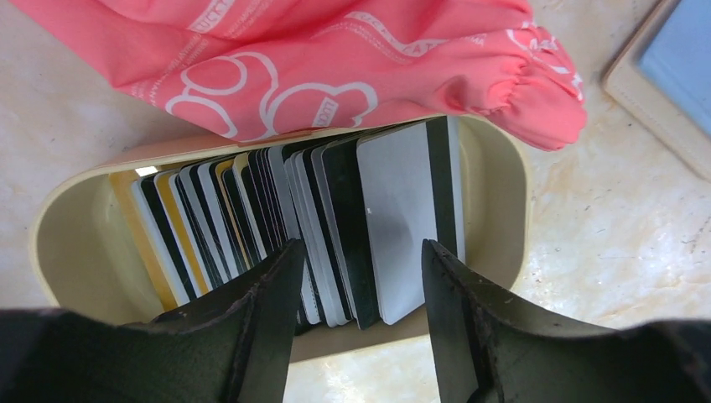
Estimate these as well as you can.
Determine whether the point at (x=246, y=185) or the dish near (x=505, y=213) is closer to the camera.
Answer:
the point at (x=246, y=185)
Give me the range from the camera to the cards near (x=394, y=218).
Answer:
0.150 m
How much farther off is the point at (x=685, y=60) than the point at (x=111, y=48)?
Answer:
0.054 m
